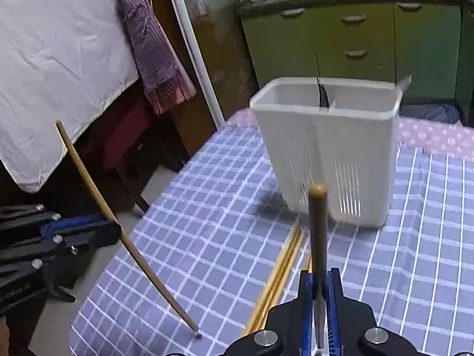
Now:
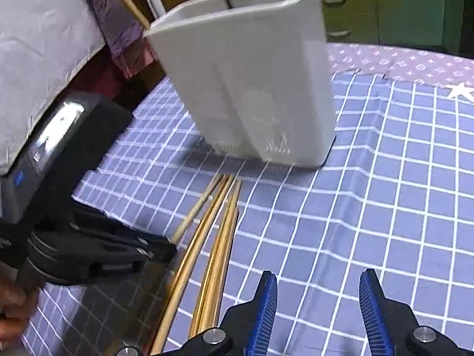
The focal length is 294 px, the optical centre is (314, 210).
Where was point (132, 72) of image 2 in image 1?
[162, 109]
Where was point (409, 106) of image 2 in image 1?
[444, 177]
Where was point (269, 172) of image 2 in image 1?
[339, 229]
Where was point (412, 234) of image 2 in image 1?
[451, 278]
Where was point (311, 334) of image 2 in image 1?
hidden
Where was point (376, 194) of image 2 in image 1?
[424, 248]
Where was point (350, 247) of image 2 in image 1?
[408, 288]
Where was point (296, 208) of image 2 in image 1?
[366, 259]
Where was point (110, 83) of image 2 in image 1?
[140, 116]
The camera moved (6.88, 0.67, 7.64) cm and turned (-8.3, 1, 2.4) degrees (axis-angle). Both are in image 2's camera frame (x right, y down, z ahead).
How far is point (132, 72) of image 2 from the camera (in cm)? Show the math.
In image 1: (162, 109)
Lens distortion: too large to triangulate
Estimated depth: about 109.2 cm
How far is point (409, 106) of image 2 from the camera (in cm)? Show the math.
In image 1: (444, 177)
Lens distortion: too large to triangulate
Estimated depth: about 30.3 cm
